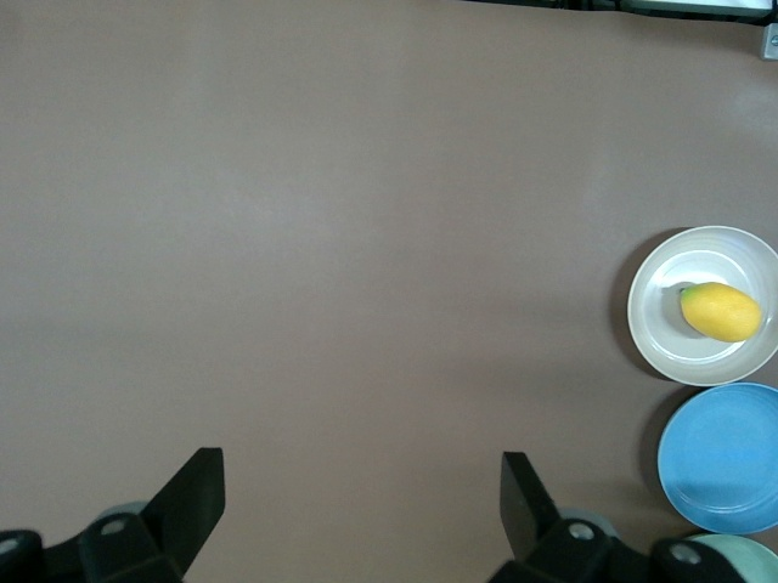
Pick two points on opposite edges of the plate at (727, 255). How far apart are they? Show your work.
Actual size ≈ 19.7 cm
Edges: (702, 227), (702, 385)
Apparent size = 385 − 227 = 158 px
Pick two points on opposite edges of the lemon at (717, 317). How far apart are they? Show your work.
Actual size ≈ 6.1 cm
Edges: (711, 337), (727, 286)
Apparent size = √((727 − 711)² + (337 − 286)²) = 53 px
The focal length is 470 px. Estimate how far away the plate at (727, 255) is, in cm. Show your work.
Distance = focal length × actual size ÷ apparent size = 470 × 19.7 ÷ 158 = 58.6 cm
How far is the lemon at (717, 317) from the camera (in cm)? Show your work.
Distance = focal length × actual size ÷ apparent size = 470 × 6.1 ÷ 53 = 54.1 cm
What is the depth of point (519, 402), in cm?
61.1
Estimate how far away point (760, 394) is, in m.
0.589
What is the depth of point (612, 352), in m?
0.603
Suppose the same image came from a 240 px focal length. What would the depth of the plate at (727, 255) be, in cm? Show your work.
Distance = focal length × actual size ÷ apparent size = 240 × 19.7 ÷ 158 = 29.9 cm
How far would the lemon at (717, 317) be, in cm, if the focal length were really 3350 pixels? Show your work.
Distance = focal length × actual size ÷ apparent size = 3350 × 6.1 ÷ 53 = 385.6 cm
